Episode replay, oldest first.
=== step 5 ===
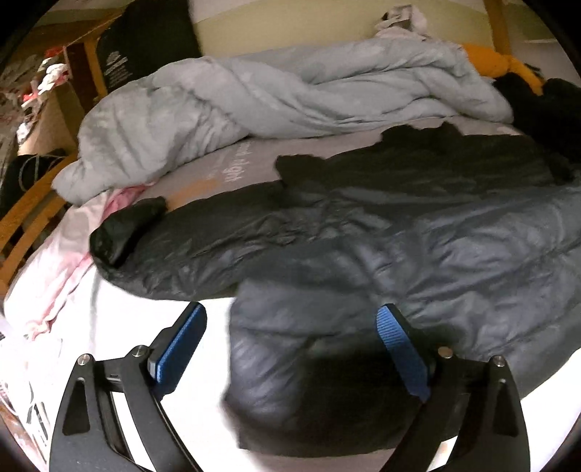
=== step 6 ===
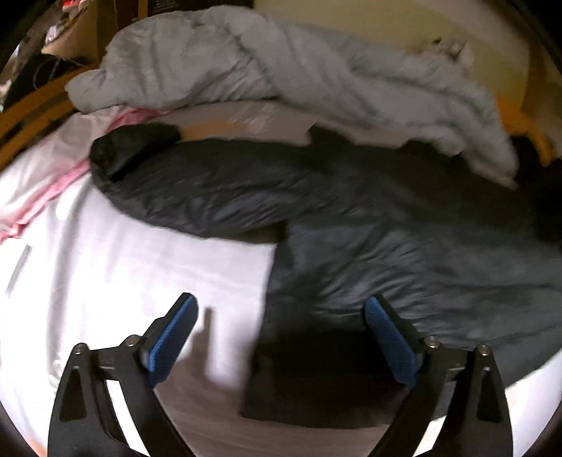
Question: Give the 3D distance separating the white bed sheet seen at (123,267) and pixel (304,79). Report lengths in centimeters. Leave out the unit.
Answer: 46.9

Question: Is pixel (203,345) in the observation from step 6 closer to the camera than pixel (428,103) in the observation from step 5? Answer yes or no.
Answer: yes

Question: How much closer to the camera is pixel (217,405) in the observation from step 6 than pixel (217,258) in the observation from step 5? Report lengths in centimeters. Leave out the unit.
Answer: 10.7

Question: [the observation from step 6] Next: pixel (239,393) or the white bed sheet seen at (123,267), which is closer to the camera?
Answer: pixel (239,393)

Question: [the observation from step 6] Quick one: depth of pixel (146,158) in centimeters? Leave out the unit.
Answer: 24.0

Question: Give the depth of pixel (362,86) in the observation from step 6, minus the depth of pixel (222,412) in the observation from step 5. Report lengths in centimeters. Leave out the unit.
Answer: 23.5

